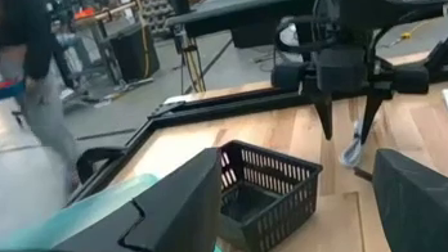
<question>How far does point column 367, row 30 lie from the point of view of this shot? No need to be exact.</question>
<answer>Its depth is about 41 cm.</answer>
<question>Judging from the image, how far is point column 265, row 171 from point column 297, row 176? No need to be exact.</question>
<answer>It's about 7 cm.</answer>
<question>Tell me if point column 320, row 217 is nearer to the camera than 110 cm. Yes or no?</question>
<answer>Yes</answer>
